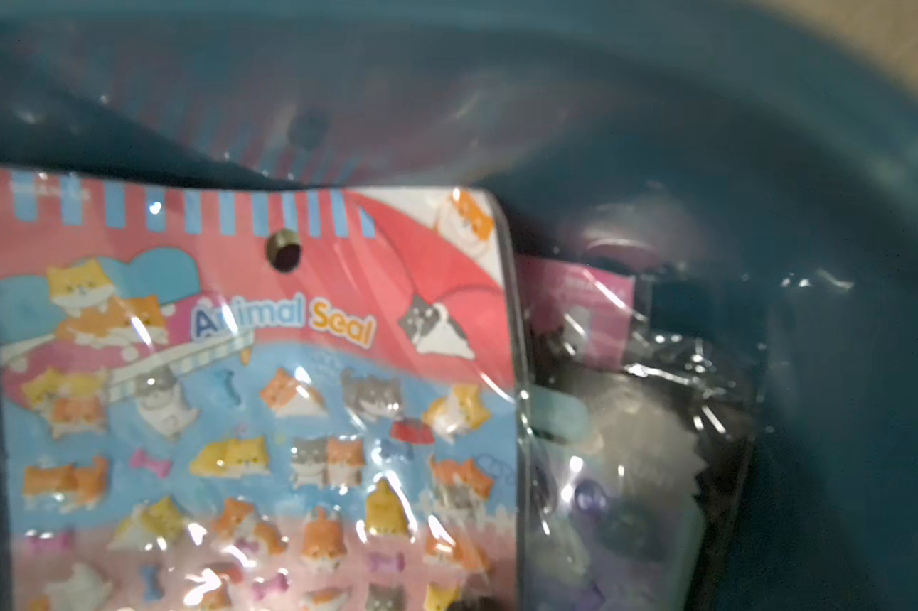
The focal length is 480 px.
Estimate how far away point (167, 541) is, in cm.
9.4
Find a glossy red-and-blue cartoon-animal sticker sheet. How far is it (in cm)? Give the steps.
Position in the image: (258, 431)
Edge pixels: (1, 479), (515, 479)
Size in pixels = 515 - 1 = 514 px
Real size: about 9.8 cm
Distance = focal length * real size / size in pixels = 480 * 9.8 / 514 = 9.2 cm
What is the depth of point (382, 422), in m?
0.093
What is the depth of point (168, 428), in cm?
9.2
